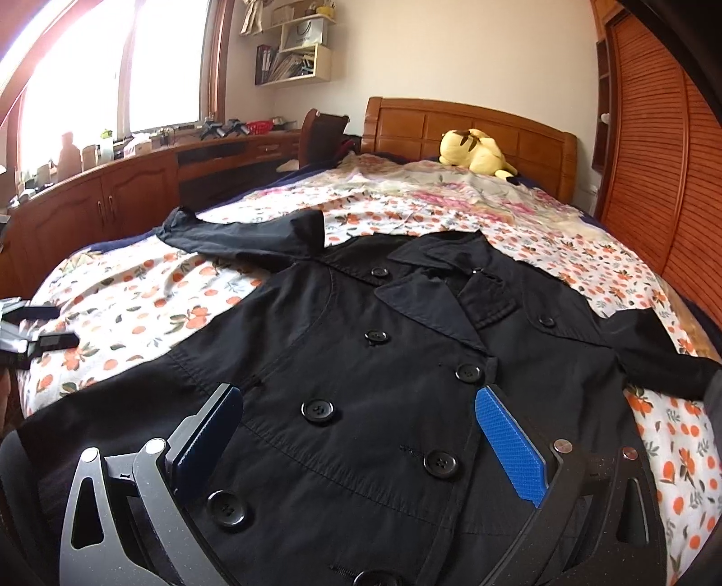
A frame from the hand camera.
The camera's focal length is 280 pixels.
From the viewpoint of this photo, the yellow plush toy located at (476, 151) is 49 in away.
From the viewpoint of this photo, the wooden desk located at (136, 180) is 30 in away.
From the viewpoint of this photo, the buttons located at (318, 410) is 8 in away.
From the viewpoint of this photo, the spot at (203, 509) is 4 in away.
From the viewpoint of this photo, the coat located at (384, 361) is 10 in away.
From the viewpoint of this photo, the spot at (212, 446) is 3 in away.
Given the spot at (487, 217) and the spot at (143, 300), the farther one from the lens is the spot at (487, 217).
